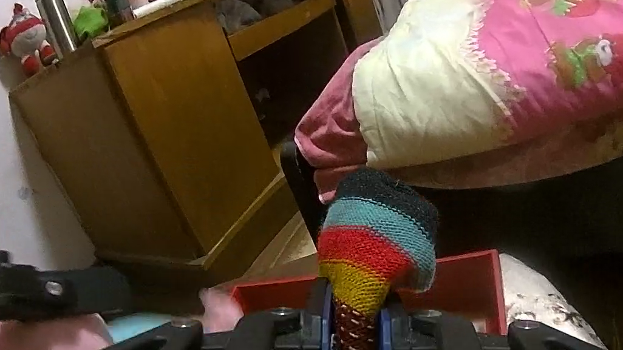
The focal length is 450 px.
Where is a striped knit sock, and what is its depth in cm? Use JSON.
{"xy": [374, 247], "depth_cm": 11.7}
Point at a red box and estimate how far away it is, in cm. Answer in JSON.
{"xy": [466, 288], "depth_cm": 42.0}
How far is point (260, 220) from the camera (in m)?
1.11
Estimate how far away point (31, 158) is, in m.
0.96
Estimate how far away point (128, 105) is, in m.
0.77
